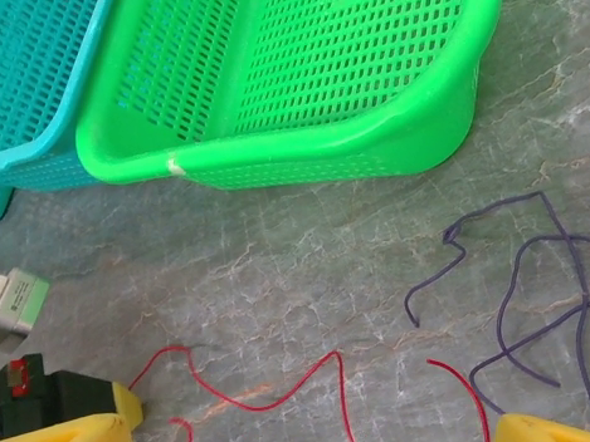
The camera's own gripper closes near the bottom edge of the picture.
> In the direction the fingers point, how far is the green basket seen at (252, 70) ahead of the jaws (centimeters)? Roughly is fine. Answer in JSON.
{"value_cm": 34}
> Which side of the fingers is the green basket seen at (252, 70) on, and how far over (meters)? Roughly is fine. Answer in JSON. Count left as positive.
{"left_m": 0.05}
